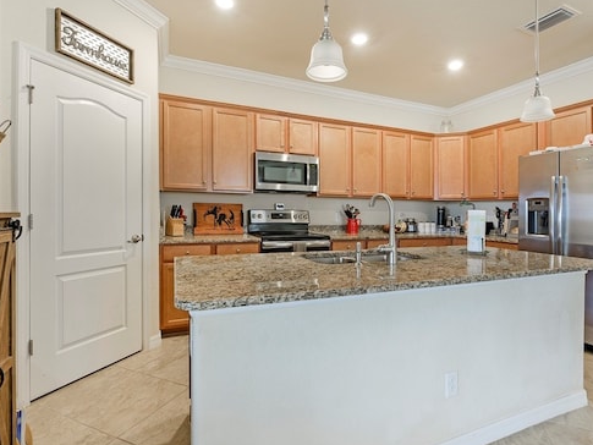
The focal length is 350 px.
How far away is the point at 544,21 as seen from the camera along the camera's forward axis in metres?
2.71

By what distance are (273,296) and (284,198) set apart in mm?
3073

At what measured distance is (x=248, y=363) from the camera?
1275 millimetres

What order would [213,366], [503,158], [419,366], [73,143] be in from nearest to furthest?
[213,366] → [419,366] → [73,143] → [503,158]

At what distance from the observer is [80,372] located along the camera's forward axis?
2.43 metres

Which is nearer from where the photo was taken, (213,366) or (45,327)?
(213,366)

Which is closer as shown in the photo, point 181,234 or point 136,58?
point 136,58

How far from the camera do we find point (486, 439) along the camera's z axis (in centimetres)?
173

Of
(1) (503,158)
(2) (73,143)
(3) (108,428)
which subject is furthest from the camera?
(1) (503,158)

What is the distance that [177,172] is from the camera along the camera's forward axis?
342 centimetres

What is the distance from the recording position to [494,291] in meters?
1.72

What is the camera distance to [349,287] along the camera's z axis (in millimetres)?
1281

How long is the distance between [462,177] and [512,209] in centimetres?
74

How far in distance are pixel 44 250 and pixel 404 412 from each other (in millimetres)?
2257

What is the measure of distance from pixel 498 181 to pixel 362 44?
2.37 metres

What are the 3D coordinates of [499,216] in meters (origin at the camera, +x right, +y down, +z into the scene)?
(2.60, -0.08, 4.36)

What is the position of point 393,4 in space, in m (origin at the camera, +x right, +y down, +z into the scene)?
(0.73, -1.66, 2.53)

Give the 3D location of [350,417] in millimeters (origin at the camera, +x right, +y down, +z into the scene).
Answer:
(223, 797, 1445)

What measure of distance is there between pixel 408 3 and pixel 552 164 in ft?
6.26

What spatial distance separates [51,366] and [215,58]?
3.01 m

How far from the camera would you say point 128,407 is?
211 cm

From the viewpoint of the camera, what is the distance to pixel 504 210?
4.36 m
